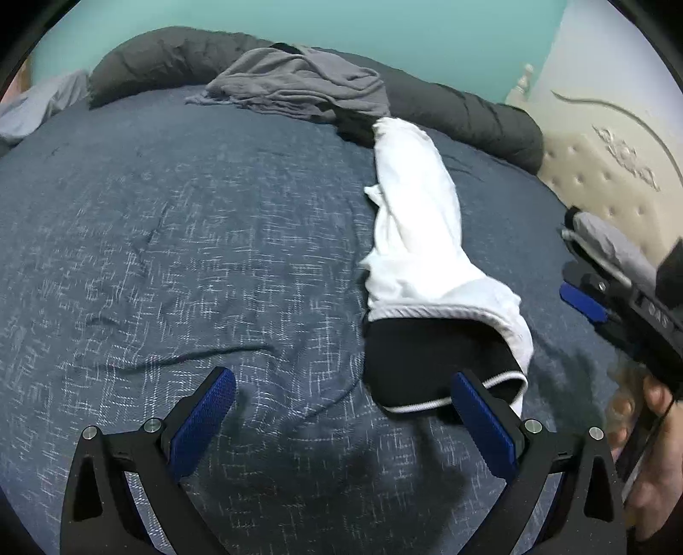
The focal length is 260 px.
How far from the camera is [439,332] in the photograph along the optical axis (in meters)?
0.14

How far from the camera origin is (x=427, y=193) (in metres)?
0.25

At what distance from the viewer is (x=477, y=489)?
11.0 cm

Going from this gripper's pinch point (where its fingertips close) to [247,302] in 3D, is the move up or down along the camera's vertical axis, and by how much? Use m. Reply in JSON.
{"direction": "up", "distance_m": 0.028}

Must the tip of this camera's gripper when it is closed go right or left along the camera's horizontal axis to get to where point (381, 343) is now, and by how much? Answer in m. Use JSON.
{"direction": "right", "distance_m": 0.023}

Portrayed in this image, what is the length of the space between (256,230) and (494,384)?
0.623 ft

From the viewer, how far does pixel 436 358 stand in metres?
0.13

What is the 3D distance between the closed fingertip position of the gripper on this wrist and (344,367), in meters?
0.02

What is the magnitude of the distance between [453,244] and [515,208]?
15.57 inches

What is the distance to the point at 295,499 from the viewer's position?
3.67 inches

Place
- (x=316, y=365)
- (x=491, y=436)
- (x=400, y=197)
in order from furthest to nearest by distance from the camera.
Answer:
1. (x=400, y=197)
2. (x=316, y=365)
3. (x=491, y=436)

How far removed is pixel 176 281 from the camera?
148mm

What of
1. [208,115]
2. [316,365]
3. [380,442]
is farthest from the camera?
[208,115]

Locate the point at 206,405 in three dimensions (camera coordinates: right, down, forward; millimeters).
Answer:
(-48, 41, 79)

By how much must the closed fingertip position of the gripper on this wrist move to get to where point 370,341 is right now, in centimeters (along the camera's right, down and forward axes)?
(1.7, -0.5, 2.2)

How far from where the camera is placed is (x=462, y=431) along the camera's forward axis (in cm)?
13.6

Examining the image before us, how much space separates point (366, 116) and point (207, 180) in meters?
0.43

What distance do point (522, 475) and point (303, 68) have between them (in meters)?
0.68

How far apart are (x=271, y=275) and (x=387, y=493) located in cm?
15.2

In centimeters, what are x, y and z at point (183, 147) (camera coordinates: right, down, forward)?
(-19.9, -17.9, 24.9)

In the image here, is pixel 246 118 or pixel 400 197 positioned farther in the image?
pixel 246 118

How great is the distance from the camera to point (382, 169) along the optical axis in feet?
0.94

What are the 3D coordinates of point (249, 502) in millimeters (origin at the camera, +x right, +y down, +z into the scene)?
(-42, 97, 86)

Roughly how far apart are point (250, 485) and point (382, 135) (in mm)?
447

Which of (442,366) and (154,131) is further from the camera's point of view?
(154,131)

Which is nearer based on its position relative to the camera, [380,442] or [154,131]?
[380,442]

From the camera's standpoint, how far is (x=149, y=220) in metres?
0.17
